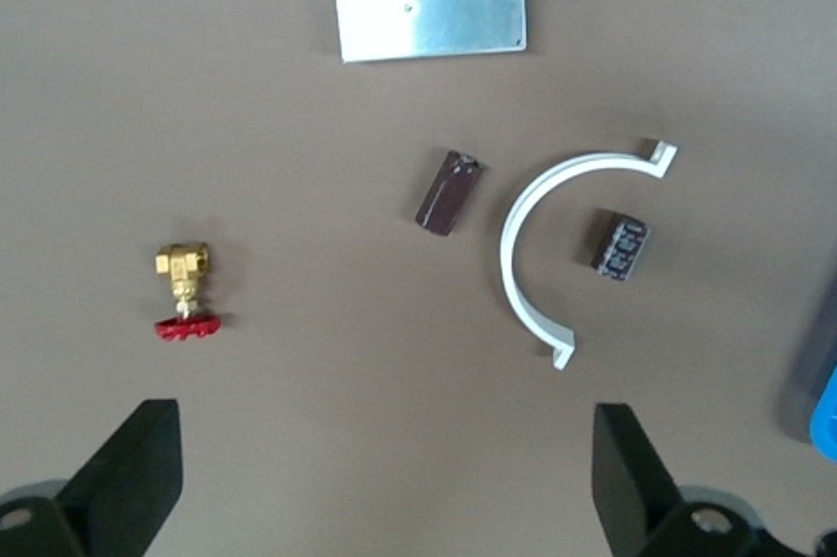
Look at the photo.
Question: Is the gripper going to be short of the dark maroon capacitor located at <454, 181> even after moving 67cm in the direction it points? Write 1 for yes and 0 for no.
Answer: 0

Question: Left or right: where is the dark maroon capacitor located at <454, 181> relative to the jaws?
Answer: Right

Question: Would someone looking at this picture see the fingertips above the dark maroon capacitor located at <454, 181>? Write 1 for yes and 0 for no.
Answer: 0

